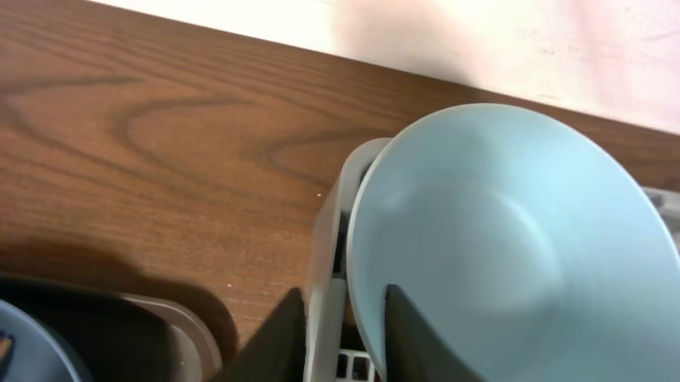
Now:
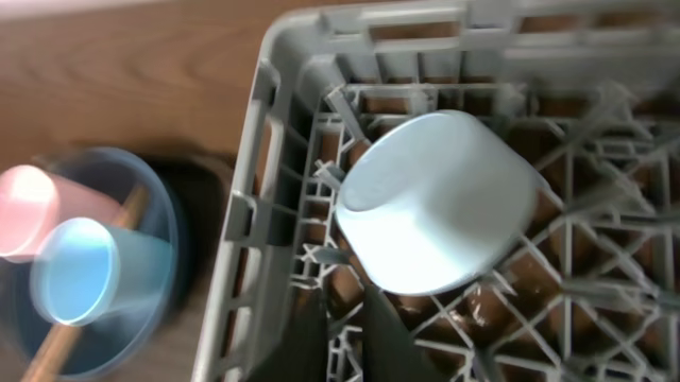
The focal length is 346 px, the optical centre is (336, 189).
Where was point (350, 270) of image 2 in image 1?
out of view
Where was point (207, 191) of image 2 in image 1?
[143, 349]
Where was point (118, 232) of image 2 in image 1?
out of view
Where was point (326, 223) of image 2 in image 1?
out of view
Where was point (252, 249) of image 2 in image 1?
out of view
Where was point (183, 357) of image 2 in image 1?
out of view
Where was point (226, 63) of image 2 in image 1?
[189, 139]
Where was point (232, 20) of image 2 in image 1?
[201, 79]
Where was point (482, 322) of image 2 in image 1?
out of view
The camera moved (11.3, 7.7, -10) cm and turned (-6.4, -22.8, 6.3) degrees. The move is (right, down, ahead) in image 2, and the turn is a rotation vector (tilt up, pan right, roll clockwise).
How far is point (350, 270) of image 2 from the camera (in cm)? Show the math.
Same point in image 1: out of view, so can't triangulate
Depth: about 27.6 cm
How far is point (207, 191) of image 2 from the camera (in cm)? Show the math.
Same point in image 1: (143, 349)
Lens distortion: small
Corrected for the turn = (143, 349) rotated by (6.4, 22.8, -6.3) degrees = (315, 299)
Shift in x = 315 - 207 = 108 px
Pixels from centre = 315 - 336 = -21 px
Depth = (focal length * move right - pixels from centre * move ahead) / shift = (346 * 11.3 - (-21) * (-10)) / 108 = (3909.8 - 210) / 108 = 3699.8 / 108 = 34.3 cm
